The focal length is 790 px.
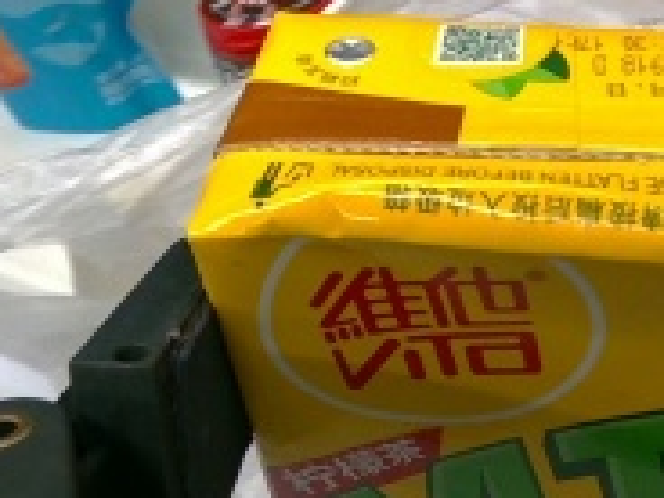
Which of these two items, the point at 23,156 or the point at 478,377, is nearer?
the point at 478,377

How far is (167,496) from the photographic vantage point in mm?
68

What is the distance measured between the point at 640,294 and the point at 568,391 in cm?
1.4

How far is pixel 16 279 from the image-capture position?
8.44 inches

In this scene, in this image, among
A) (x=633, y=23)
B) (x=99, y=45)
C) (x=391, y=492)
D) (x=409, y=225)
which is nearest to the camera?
(x=409, y=225)

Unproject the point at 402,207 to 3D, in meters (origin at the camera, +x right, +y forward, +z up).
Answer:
(0.006, 0.061, 0.003)

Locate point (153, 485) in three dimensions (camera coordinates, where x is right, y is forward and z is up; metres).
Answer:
(-0.015, 0.068, -0.020)

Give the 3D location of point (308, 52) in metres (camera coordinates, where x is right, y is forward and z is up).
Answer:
(-0.002, 0.076, 0.019)

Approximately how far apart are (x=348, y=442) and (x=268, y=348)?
16mm

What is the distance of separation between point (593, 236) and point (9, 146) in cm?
44.1

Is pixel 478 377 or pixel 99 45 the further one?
pixel 99 45

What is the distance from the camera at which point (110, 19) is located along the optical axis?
0.396 metres

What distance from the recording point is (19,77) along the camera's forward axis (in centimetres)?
42.5

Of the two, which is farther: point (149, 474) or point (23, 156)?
point (23, 156)

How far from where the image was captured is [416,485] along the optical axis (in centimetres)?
8.5

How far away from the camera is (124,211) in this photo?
223 millimetres

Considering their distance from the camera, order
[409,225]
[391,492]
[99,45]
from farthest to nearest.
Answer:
[99,45]
[391,492]
[409,225]

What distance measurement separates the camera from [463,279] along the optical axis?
63mm

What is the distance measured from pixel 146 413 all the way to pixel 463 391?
2.8 centimetres

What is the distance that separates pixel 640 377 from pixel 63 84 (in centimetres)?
39.8

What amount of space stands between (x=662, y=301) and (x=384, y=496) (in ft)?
0.133

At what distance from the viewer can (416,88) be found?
7.0cm

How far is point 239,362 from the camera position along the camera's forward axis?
0.245ft
